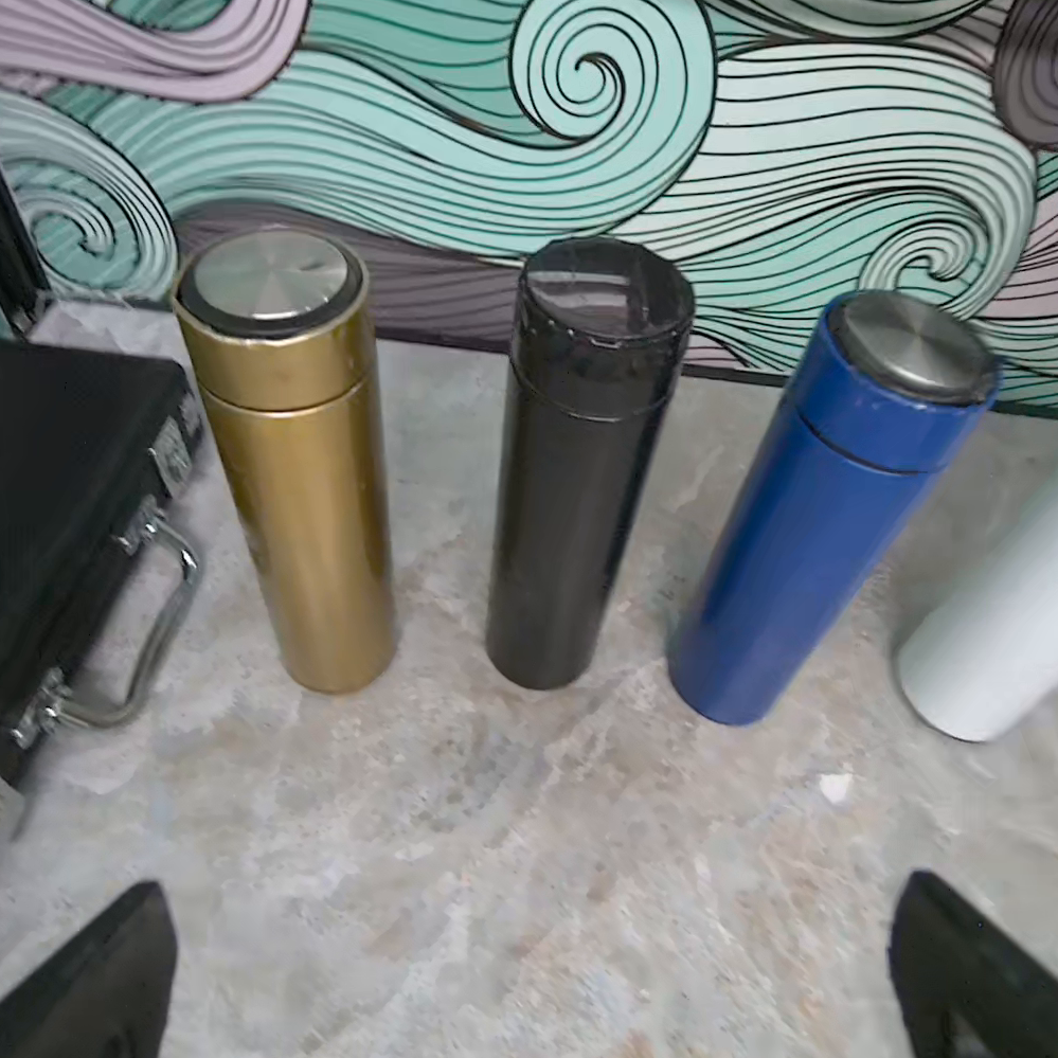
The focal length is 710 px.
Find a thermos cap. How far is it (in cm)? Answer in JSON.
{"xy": [273, 289], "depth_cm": 23.1}
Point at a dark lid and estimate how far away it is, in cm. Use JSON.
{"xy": [605, 303], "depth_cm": 24.1}
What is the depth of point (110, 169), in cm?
53.2
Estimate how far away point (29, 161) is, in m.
0.529
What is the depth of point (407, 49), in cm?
46.8
